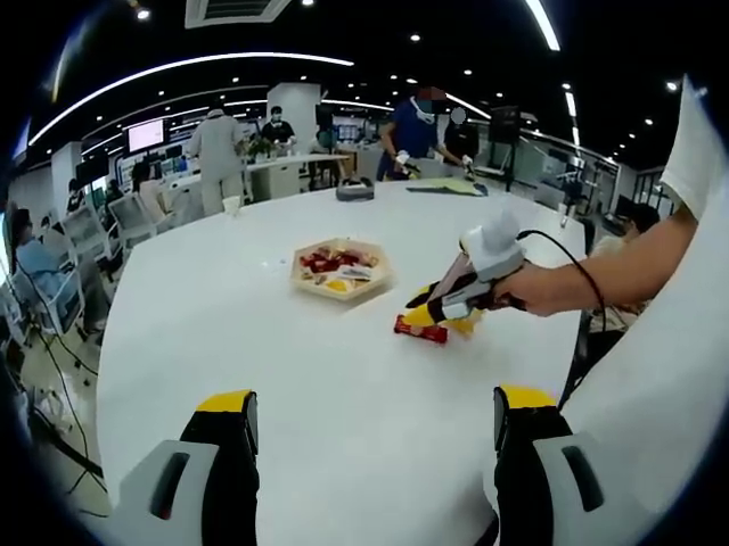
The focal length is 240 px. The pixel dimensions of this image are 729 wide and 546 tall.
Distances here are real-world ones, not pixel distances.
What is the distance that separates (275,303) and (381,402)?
0.845 ft

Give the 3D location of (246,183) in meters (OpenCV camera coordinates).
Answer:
(-1.414, -1.090, 2.329)

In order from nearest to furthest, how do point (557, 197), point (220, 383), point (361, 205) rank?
point (220, 383), point (361, 205), point (557, 197)

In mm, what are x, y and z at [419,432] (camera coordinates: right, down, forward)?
(55, 175, 231)

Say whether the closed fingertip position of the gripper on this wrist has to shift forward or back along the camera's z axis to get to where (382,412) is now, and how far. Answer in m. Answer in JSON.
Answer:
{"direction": "forward", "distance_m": 0.130}

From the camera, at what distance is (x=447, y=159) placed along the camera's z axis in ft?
5.549

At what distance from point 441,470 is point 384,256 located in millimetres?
416

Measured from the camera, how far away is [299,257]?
0.511 m

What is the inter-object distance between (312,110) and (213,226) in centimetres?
545.3

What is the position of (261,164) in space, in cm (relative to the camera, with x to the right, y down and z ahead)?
(-132.6, -139.3, 246.6)

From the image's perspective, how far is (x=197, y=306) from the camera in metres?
0.381

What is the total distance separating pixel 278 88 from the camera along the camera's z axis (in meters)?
3.974

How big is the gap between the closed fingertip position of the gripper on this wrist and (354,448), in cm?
16.0

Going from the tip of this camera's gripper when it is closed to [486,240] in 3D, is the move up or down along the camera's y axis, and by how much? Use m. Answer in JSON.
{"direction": "up", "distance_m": 0.096}

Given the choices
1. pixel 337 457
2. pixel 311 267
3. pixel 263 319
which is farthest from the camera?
pixel 311 267

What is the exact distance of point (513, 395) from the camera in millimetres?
87

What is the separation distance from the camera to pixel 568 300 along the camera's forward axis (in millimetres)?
217

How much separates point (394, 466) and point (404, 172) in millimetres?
1639

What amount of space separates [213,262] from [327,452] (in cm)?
52.6

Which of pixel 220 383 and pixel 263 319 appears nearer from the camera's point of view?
pixel 220 383

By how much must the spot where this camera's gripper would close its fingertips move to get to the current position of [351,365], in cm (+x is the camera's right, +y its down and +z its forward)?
(-2.4, 6.6, 18.8)

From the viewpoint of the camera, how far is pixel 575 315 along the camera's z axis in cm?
40.5

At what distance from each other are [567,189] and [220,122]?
6.195 meters

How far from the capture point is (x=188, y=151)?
1.510 meters

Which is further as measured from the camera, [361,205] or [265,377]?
[361,205]

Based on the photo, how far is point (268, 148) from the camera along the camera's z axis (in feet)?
8.742

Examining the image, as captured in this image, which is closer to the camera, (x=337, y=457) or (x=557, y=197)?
(x=337, y=457)
